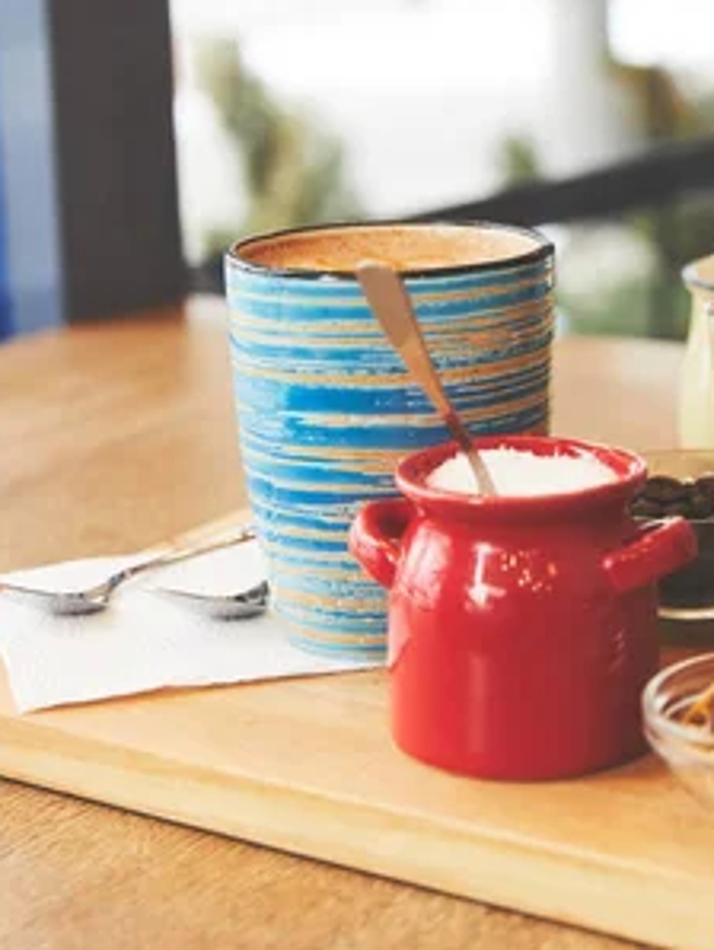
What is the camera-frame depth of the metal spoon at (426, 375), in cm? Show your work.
Opposite edges: (373, 264), (478, 492)
Real span across the view ≈ 8.8 cm
Span in the image = sqrt((478 - 373)^2 + (492 - 264)^2) = 251 px
Focal length ≈ 1970 px
Distance = focal length * real span / span in the image = 1970 * 8.8 / 251 = 69.1 cm
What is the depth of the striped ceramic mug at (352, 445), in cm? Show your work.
Opposite edges: (377, 222), (377, 659)
Real span across the view ≈ 16.5 cm
Span in the image = 659 - 222 = 437 px
Distance = focal length * real span / span in the image = 1970 * 16.5 / 437 = 74.4 cm
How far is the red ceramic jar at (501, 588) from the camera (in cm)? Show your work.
Opposite edges: (350, 549), (695, 549)
Real span across the view ≈ 11.1 cm
Span in the image = 695 - 350 = 345 px
Distance = focal length * real span / span in the image = 1970 * 11.1 / 345 = 63.4 cm
